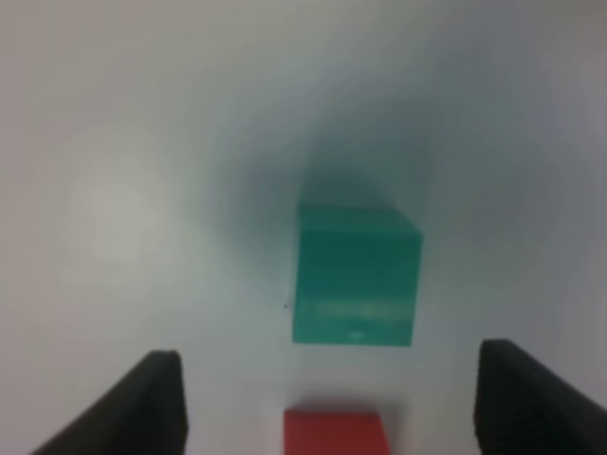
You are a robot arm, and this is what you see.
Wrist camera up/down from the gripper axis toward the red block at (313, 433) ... down
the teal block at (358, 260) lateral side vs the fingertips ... right
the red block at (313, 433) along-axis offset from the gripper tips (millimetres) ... 81
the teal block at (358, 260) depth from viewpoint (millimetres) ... 191
